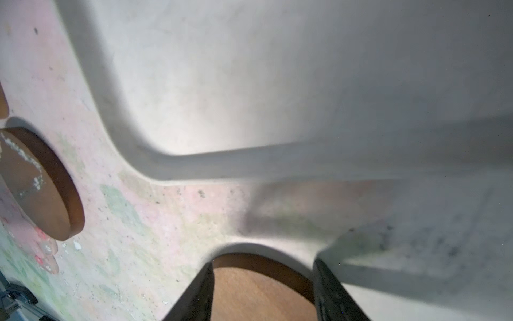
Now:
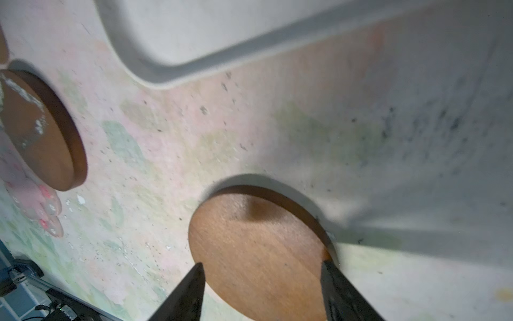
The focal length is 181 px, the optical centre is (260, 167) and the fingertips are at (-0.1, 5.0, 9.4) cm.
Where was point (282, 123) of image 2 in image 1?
[280, 218]
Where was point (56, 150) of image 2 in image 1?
[53, 205]
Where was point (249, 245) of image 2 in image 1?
out of view
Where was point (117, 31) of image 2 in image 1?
[116, 122]
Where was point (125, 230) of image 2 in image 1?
[121, 279]
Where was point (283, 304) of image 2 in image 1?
out of view
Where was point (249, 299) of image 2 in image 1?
out of view
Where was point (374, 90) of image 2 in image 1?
[372, 208]
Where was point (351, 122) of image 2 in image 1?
[349, 230]
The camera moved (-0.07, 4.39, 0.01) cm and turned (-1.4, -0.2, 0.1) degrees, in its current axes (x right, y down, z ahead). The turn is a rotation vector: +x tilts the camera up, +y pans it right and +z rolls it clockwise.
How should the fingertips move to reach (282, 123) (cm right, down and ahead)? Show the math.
In image 1: (280, 218)
Lens distortion: small
With the camera's turn undone = (280, 218) rotated by (1.4, 0.2, -0.1) degrees = (281, 213)
Shift in y = 213 − 123 = 90 px
Pixels from centre = 213 − 167 = 46 px
Depth = (focal length × move down − pixels from centre × move ahead) ÷ shift = (181 × 4.39 − 46 × 0.01) ÷ 90 = (794.59 − 0.46) ÷ 90 = 794.13 ÷ 90 = 8.8 cm
Right of the camera = (x − centre x) × depth ÷ focal length = (282 − 260) × 8.8 ÷ 181 = 1.1 cm
Down from the camera = (y − centre y) × depth ÷ focal length = (123 − 167) × 8.8 ÷ 181 = -2.1 cm
From the fingertips = (right, down, depth) − fingertips = (1.1, -2.1, 8.8) − (-0.1, 5.0, 9.4) = (1.2, -7.1, -0.6) cm
Would the fingertips close on that exact spot? no
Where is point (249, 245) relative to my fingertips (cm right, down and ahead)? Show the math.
In image 1: out of view, so can't triangulate
Depth ≈ 11.3 cm
Right of the camera ≈ -0.7 cm
Down from the camera ≈ 4.6 cm
From the fingertips = (right, down, depth) − fingertips = (-0.7, 4.6, 11.3) − (-0.1, 5.0, 9.4) = (-0.6, -0.4, 1.9) cm
Would the fingertips close on that exact spot? no
